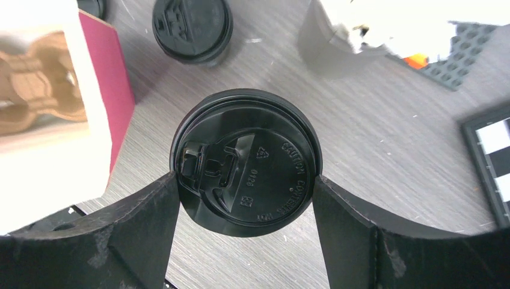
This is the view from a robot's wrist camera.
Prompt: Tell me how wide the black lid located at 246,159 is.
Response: 3.1 in

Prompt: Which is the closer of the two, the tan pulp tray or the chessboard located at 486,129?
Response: the tan pulp tray

